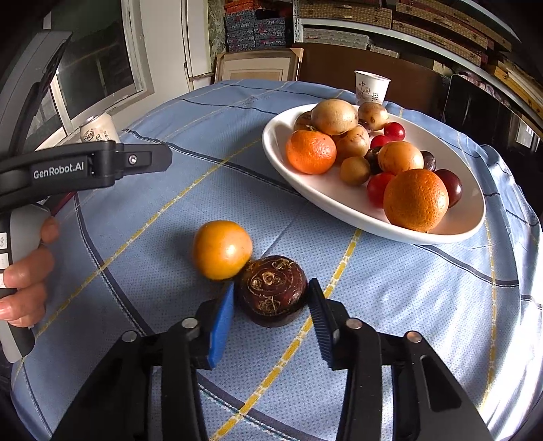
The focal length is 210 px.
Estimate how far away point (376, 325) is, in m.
0.110
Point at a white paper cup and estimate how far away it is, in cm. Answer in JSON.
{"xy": [370, 86], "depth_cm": 28.9}
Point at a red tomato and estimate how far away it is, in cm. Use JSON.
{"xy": [377, 183], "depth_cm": 14.7}
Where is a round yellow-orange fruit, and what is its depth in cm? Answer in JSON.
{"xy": [221, 245], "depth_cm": 11.1}
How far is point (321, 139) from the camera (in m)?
0.162
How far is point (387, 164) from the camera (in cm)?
14.3
